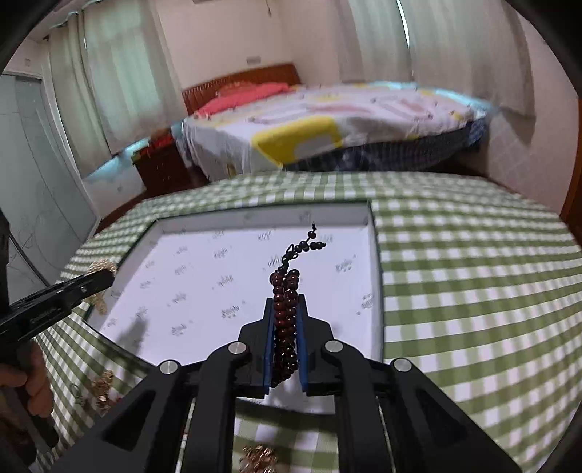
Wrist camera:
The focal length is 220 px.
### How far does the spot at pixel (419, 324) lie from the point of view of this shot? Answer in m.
approximately 0.152 m

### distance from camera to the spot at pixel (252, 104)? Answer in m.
approximately 1.462 m

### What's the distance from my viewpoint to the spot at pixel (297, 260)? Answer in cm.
approximately 23.7 cm

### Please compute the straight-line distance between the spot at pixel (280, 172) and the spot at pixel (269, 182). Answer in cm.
approximately 4.7 cm

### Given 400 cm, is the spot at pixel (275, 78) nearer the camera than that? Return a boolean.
true

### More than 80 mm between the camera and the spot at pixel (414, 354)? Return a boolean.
true

